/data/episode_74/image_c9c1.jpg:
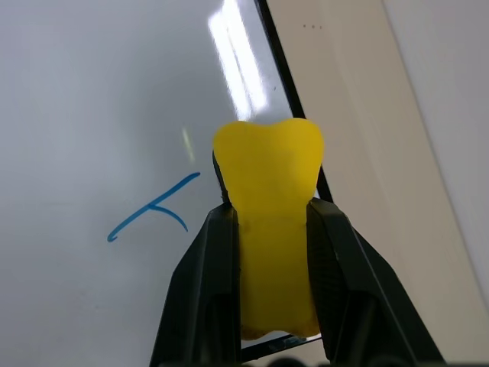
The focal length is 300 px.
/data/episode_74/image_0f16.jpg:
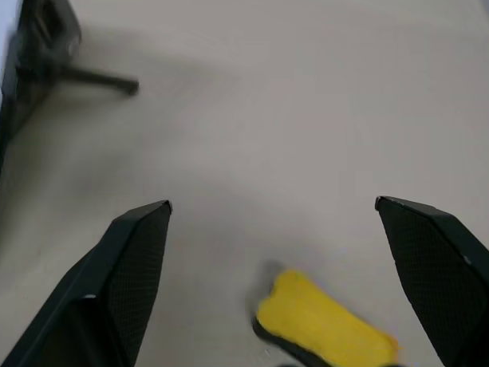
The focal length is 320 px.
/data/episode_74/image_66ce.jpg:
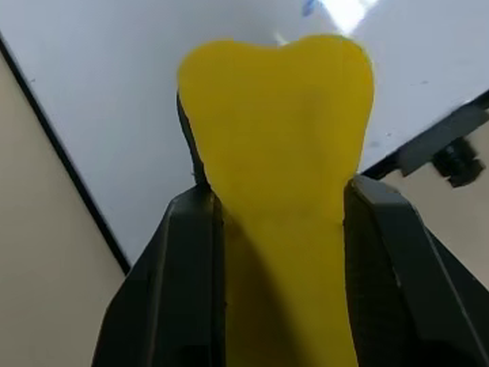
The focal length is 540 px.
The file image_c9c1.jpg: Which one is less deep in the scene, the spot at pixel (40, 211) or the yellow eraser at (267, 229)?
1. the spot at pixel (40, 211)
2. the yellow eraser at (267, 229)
2
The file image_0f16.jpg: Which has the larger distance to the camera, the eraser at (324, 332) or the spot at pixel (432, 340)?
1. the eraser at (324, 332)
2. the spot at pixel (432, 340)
1
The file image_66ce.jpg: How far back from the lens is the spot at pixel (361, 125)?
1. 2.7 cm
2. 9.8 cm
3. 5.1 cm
2
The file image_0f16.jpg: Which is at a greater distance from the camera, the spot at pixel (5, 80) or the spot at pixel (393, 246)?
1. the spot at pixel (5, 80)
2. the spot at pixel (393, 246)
1
